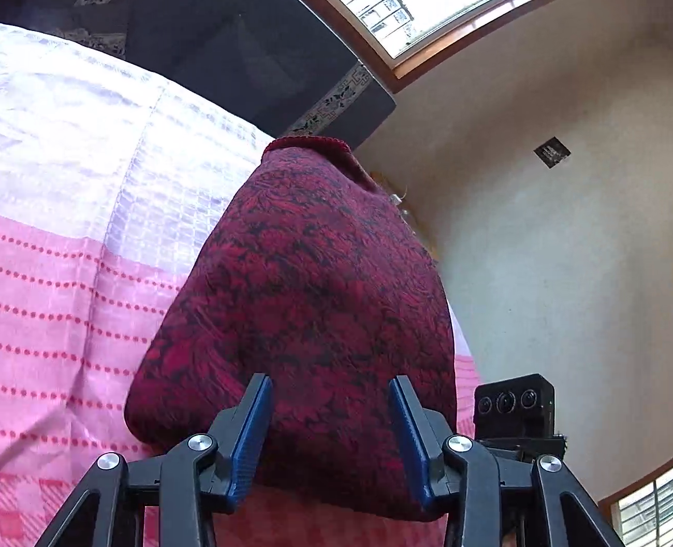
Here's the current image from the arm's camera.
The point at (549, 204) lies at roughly 1.6 m from the camera.
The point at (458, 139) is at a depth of 1.9 m.
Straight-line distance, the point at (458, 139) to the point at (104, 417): 2.2 m.
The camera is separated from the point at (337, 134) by 1.3 m.
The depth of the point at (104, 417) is 0.1 m.
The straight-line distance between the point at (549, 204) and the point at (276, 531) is 2.0 m.
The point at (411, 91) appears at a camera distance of 1.5 m.
